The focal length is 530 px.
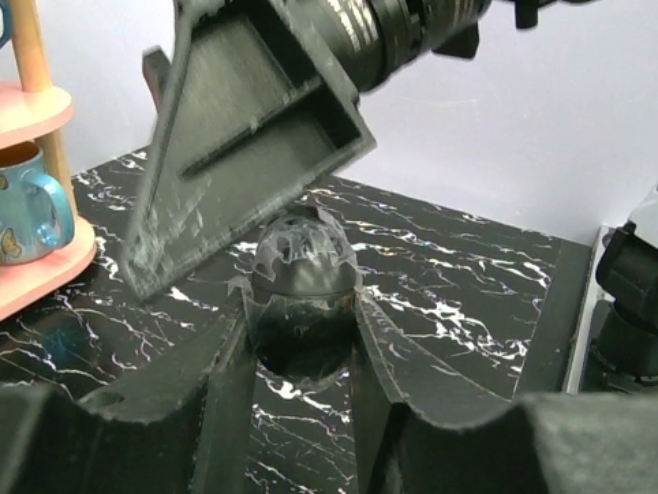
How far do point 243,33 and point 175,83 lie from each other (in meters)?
0.027

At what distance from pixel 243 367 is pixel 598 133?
0.765m

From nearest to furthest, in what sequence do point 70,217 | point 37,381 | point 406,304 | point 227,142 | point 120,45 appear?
point 227,142 < point 37,381 < point 70,217 < point 406,304 < point 120,45

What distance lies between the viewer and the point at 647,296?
461 millimetres

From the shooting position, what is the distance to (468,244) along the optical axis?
729 millimetres

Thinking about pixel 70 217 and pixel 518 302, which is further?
pixel 518 302

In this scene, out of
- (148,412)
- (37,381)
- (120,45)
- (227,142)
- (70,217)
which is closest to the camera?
(148,412)

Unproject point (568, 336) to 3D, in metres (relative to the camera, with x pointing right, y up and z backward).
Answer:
(0.257, -0.096, -0.582)

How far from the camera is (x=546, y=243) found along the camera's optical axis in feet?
2.442

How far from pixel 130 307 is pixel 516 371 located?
403 millimetres

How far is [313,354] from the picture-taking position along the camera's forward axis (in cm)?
11.5

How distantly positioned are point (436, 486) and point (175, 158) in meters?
0.119

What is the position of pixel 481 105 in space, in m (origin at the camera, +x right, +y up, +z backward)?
(0.223, 0.208, -0.786)

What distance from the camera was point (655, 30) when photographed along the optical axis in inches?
25.88

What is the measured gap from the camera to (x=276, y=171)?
6.19 inches

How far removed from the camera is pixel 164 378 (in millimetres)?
84

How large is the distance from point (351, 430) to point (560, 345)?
256 millimetres

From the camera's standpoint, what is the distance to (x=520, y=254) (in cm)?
71.8

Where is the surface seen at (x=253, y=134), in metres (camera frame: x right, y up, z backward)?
(-0.022, 0.033, -0.155)

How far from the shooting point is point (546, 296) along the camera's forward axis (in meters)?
0.642

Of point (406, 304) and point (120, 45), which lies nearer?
point (406, 304)

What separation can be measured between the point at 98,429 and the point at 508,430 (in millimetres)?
30

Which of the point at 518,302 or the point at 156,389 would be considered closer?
the point at 156,389
